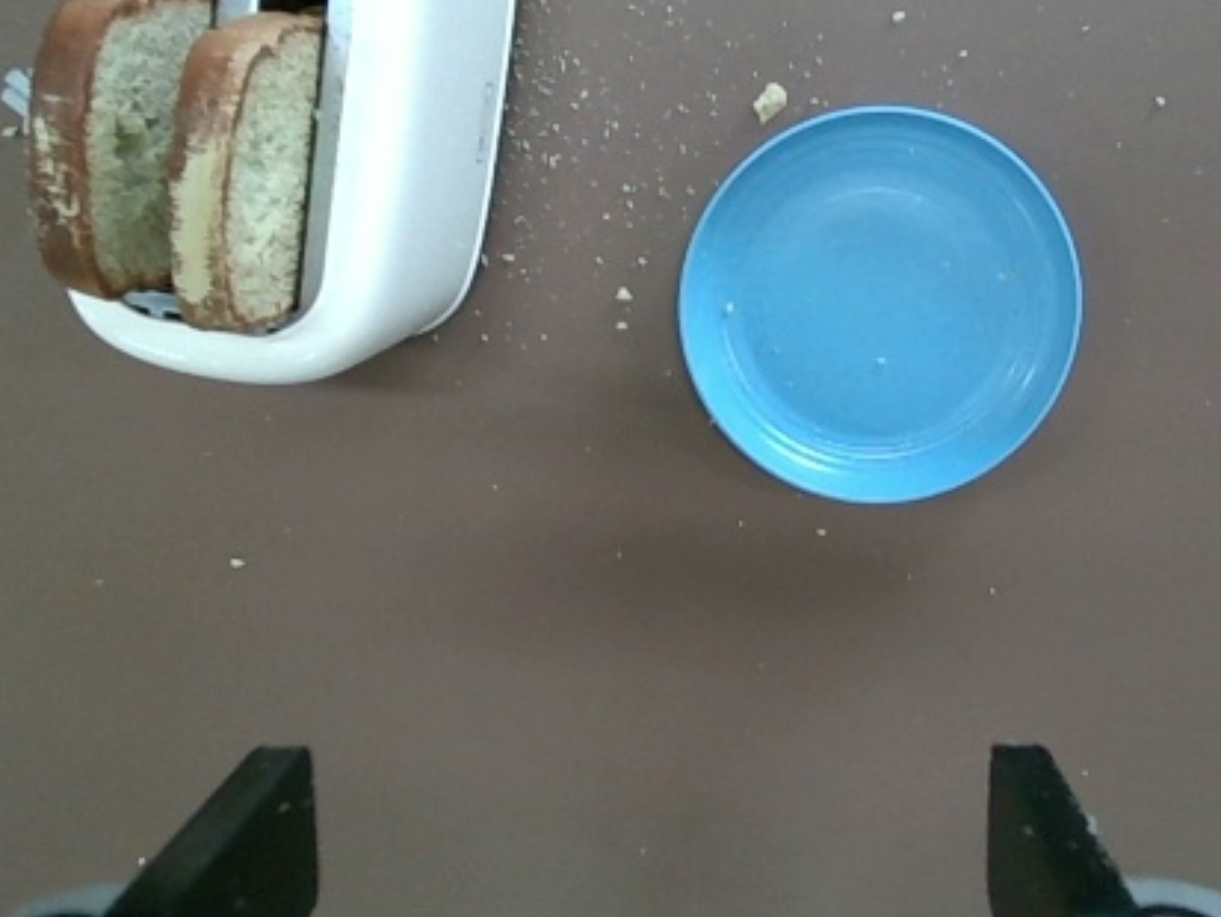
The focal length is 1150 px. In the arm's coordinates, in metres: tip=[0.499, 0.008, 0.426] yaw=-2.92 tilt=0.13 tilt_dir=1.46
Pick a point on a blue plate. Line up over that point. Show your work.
Blue plate: pixel (879, 288)
Where the gripper would land: (744, 284)
Gap right in the picture ≈ 0.068 m
Gap up in the picture ≈ -0.003 m
Picture right, in the arm's axes = (cos(yaw), sin(yaw)) = (cos(-2.92), sin(-2.92)) = (-0.976, -0.220)
Picture up, in the arm's axes = (-sin(yaw), cos(yaw)) = (0.220, -0.976)
Move = gap right × picture right + gap up × picture up = 0.068 × (-0.976, -0.220) + (-0.003) × (0.220, -0.976) = (-0.067, -0.012) m
New position = tip + move = (0.499, 0.008) + (-0.067, -0.012) = (0.432, -0.004) m
Distance to move = √((-0.067)² + (-0.012)²) = 0.068 m
Lined up already (within 0.02 m)? 0.068 ≥ 0.02, so no
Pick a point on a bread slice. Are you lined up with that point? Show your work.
Bread slice: pixel (116, 42)
Where the gripper would land: (744, 284)
Gap right in the picture ≈ -0.190 m
Gap up in the picture ≈ 0.116 m
Picture right, in the arm's axes = (cos(yaw), sin(yaw)) = (cos(-2.92), sin(-2.92)) = (-0.976, -0.220)
Picture up, in the arm's axes = (-sin(yaw), cos(yaw)) = (0.220, -0.976)
Move = gap right × picture right + gap up × picture up = -0.190 × (-0.976, -0.220) + 0.116 × (0.220, -0.976) = (0.211, -0.071) m
New position = tip + move = (0.499, 0.008) + (0.211, -0.071) = (0.710, -0.063) m
Distance to move = √(0.211² + (-0.071)²) = 0.223 m
Lined up (within 0.02 m)? 0.223 ≥ 0.02, so no
